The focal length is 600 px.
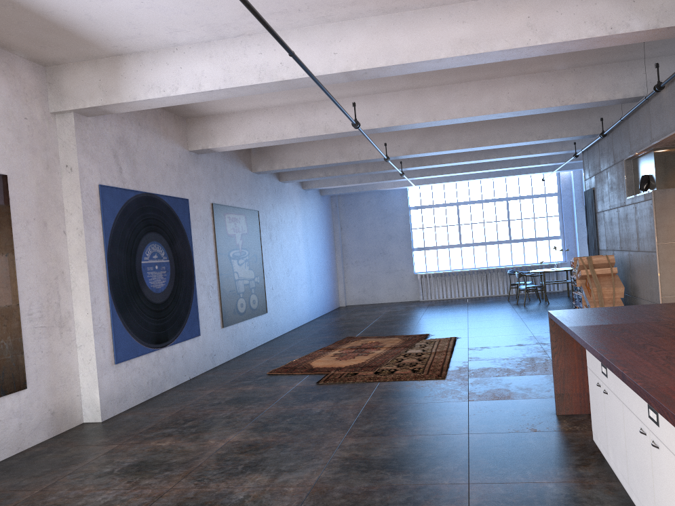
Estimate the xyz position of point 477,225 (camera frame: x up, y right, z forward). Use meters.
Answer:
(0.86, 4.40, 18.67)

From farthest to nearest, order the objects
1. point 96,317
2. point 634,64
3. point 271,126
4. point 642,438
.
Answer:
point 271,126, point 634,64, point 96,317, point 642,438

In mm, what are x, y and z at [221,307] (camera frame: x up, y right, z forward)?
(-924, -1954, 10219)

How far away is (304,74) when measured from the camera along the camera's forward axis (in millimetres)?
6152

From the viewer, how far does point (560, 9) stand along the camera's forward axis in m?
5.62

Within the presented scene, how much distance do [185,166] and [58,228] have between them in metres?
2.96

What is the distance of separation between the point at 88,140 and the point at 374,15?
355cm

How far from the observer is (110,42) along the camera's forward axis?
6.20m

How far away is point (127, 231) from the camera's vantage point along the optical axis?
7653 millimetres

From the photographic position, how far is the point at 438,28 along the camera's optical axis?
5.86m

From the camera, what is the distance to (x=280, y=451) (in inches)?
203

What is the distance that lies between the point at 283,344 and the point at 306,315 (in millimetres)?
3678

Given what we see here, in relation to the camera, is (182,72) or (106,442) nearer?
(106,442)

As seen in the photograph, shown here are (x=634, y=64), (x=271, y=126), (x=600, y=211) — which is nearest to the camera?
(x=634, y=64)

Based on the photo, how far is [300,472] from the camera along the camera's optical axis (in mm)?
4595

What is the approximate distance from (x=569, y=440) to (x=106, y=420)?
4945mm

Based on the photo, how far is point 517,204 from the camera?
724 inches

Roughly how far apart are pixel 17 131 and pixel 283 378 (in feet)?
14.5

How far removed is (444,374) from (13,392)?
4.76m

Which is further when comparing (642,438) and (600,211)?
(600,211)

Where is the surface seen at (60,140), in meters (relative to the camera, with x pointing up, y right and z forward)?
(1.25, -3.09, 6.87)

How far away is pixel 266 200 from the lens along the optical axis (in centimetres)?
1307

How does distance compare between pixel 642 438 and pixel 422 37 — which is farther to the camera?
pixel 422 37
